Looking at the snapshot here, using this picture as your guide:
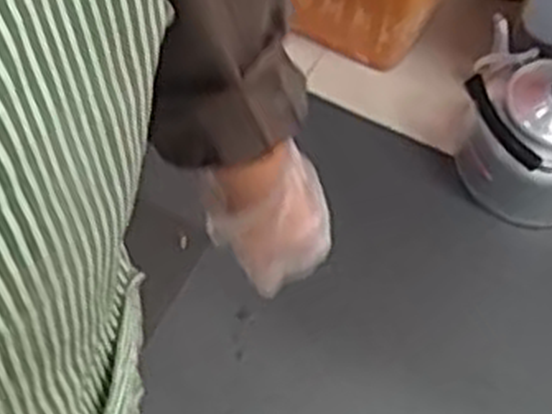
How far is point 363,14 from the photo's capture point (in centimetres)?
169.6

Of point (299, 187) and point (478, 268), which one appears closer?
point (299, 187)

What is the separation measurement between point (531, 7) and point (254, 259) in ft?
3.909

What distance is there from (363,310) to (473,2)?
2.348 ft

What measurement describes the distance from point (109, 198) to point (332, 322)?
3.886ft

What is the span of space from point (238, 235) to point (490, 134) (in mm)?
951

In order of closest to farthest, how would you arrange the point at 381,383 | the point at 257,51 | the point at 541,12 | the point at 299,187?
the point at 257,51 < the point at 299,187 < the point at 381,383 < the point at 541,12

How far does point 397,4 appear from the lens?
1.622 metres

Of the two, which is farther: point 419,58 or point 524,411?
point 419,58

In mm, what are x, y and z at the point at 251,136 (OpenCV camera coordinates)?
(-14, -40, 553)

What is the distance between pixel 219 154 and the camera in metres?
0.554

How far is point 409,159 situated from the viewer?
1.663 m

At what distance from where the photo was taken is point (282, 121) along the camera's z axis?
0.579 meters

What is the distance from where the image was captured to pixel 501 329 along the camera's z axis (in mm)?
1579

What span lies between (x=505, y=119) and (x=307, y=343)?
1.543 feet

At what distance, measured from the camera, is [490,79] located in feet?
5.250

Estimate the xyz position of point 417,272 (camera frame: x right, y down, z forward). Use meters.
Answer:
(0.229, 0.107, 1.587)

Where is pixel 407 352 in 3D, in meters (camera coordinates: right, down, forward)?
(0.206, 0.226, 1.529)

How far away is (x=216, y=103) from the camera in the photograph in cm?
52.3

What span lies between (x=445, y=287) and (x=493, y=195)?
0.552 ft

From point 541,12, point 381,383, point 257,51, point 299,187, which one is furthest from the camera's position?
point 541,12

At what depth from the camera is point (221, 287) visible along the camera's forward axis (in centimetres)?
155.1
